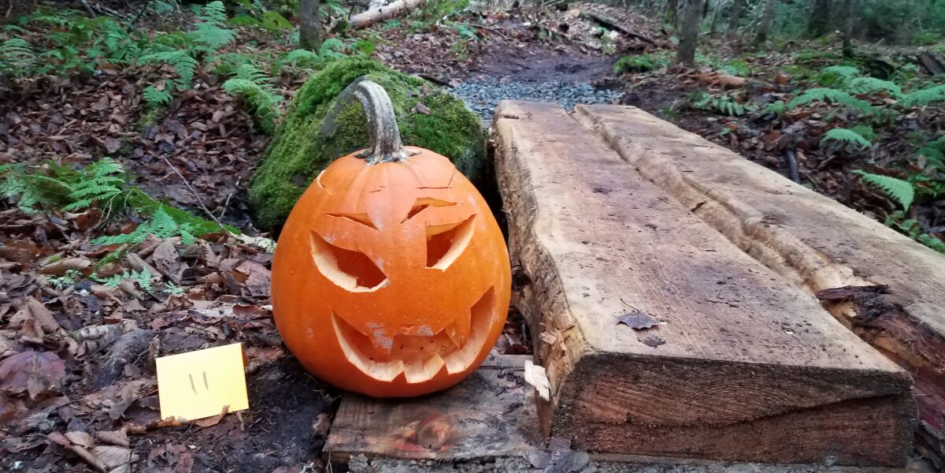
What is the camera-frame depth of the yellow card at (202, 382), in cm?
174.8
